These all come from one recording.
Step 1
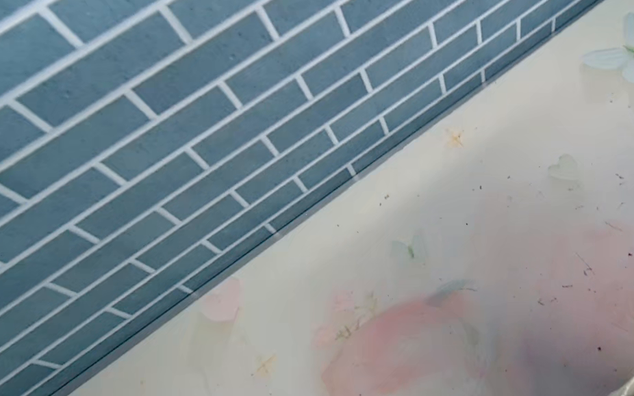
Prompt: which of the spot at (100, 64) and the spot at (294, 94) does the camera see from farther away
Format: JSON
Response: {"estimate": "spot at (294, 94)"}

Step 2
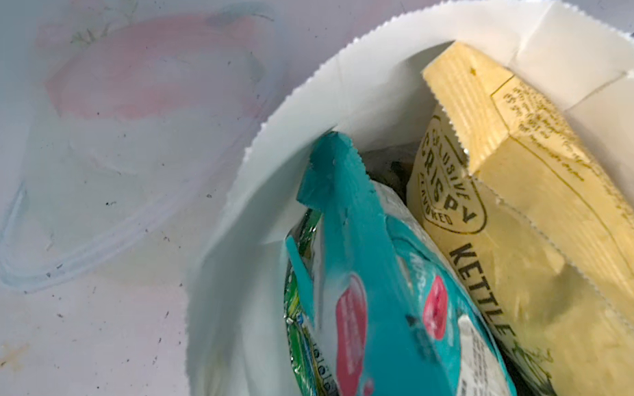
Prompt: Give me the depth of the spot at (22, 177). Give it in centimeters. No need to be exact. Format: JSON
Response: {"estimate_cm": 40}

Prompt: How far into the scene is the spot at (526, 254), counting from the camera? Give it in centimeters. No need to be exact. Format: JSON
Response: {"estimate_cm": 14}

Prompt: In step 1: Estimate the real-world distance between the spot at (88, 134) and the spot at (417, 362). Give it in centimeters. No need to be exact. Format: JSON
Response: {"estimate_cm": 36}

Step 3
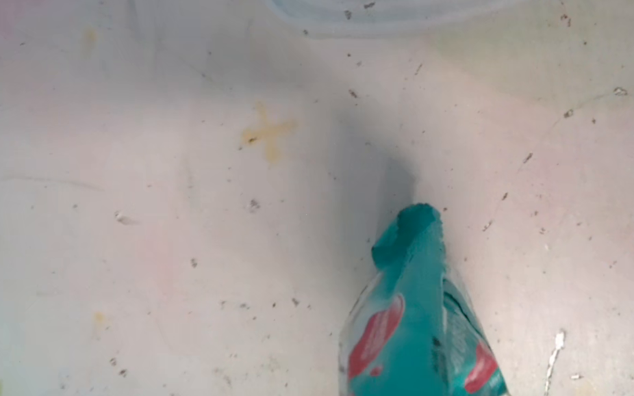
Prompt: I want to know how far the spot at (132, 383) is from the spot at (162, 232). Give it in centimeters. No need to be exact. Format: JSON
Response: {"estimate_cm": 7}

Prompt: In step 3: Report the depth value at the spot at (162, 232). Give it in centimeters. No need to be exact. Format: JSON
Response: {"estimate_cm": 22}

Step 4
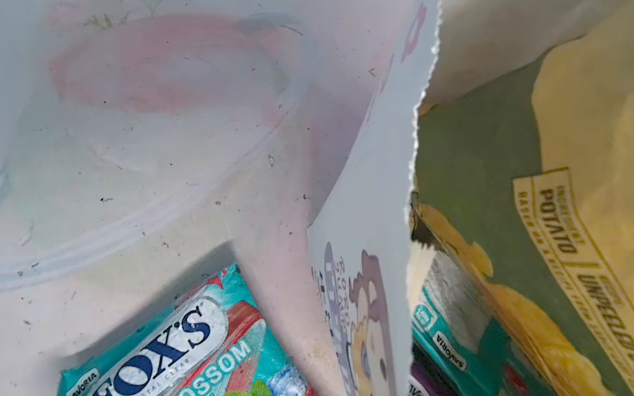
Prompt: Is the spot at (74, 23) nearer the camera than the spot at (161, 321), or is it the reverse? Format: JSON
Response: {"estimate": "spot at (161, 321)"}

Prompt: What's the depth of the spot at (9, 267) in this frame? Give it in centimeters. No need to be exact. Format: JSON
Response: {"estimate_cm": 34}

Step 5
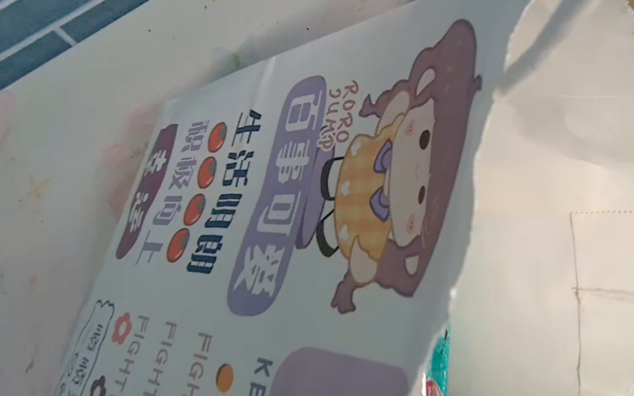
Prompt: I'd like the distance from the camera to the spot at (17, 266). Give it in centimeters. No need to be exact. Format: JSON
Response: {"estimate_cm": 42}

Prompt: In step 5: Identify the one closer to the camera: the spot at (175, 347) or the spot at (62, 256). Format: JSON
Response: {"estimate": "spot at (175, 347)"}

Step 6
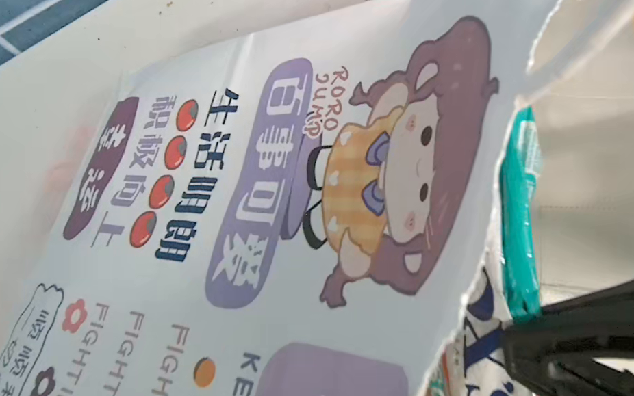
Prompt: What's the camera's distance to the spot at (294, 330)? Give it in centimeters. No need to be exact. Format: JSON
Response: {"estimate_cm": 13}

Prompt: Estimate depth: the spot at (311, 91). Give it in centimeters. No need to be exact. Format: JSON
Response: {"estimate_cm": 17}

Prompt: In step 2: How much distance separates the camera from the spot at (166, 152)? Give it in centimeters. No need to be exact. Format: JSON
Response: {"estimate_cm": 39}

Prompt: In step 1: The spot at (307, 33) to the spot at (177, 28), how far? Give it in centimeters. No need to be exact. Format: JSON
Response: {"estimate_cm": 11}

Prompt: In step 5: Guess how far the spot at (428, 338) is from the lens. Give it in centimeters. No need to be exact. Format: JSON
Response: {"estimate_cm": 9}

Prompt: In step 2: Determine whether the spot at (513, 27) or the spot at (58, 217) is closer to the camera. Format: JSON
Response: {"estimate": "spot at (513, 27)"}

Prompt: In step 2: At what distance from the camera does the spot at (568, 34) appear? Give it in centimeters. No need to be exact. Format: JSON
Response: {"estimate_cm": 11}

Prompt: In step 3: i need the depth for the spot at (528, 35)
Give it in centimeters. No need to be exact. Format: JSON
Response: {"estimate_cm": 16}

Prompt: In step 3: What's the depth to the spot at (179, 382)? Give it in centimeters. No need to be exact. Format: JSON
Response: {"estimate_cm": 23}

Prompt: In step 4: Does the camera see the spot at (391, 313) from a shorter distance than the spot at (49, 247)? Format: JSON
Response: {"estimate": true}

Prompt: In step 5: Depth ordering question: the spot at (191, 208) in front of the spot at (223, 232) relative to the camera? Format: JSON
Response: {"estimate": false}

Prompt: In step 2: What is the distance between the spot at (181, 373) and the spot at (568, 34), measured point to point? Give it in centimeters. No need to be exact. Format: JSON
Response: {"estimate_cm": 35}

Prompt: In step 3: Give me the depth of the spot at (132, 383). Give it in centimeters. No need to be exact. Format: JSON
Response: {"estimate_cm": 24}

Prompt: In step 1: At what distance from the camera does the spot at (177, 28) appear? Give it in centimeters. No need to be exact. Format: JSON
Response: {"estimate_cm": 39}

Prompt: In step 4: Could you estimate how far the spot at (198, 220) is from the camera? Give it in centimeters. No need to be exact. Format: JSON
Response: {"estimate_cm": 35}

